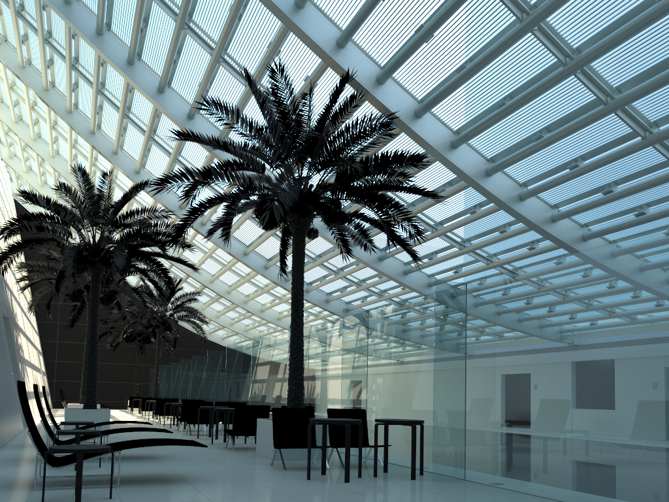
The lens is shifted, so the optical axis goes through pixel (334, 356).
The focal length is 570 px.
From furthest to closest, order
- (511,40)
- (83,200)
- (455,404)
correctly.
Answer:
(83,200), (511,40), (455,404)

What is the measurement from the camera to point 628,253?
5.48 metres

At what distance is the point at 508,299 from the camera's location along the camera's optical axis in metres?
6.98

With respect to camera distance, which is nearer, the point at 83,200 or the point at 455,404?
the point at 455,404

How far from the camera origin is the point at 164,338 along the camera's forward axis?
36.2m

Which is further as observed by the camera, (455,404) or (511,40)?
(511,40)

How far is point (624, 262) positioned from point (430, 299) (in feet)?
10.9

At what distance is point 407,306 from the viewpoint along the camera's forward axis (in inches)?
359

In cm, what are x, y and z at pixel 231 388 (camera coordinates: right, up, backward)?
(-322, -99, -1784)

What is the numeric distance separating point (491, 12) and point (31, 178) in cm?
2748

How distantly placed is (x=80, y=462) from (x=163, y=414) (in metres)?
15.7

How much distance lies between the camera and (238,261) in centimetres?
2215

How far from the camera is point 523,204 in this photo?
12017 mm

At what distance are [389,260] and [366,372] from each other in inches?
322

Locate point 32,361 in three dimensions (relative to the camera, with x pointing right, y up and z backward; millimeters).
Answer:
(-12953, -176, -24471)

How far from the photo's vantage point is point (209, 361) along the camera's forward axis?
2045 cm

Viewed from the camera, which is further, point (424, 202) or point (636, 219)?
point (424, 202)

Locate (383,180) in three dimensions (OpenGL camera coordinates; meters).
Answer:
(0.98, 3.51, -11.31)

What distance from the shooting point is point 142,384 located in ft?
125

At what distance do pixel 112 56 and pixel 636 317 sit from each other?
14514 millimetres

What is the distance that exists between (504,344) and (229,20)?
8857 millimetres

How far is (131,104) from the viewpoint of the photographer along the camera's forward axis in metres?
17.3

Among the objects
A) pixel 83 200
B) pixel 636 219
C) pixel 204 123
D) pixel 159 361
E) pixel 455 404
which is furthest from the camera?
pixel 159 361
